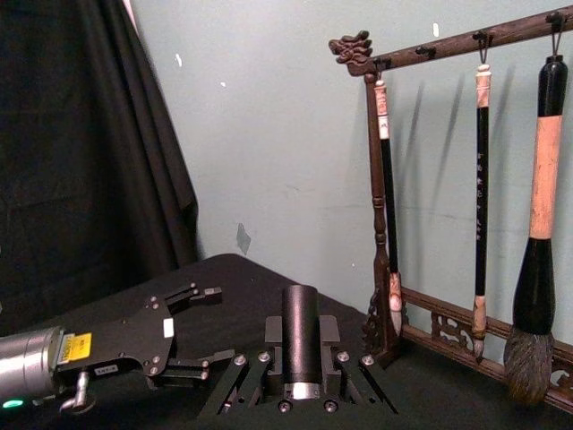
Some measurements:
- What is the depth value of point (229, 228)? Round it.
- around 84cm
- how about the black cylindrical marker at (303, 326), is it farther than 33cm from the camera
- no
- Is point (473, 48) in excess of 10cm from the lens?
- yes
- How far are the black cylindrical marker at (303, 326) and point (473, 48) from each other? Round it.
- around 23cm
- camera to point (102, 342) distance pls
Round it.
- around 31cm
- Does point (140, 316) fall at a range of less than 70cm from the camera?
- yes
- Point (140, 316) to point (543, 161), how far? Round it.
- around 34cm
